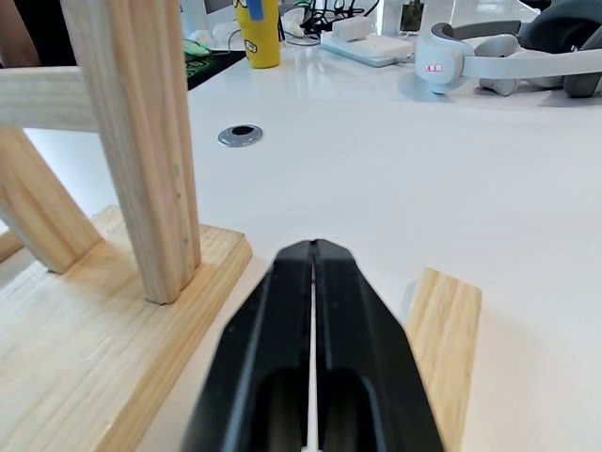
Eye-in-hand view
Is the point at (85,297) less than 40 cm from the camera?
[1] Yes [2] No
[1]
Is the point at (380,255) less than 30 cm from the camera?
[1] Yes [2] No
[1]
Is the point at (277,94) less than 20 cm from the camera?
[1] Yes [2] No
[2]
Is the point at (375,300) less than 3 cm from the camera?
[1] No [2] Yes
[1]
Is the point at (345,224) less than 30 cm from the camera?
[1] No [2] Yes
[2]
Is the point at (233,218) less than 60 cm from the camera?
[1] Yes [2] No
[1]
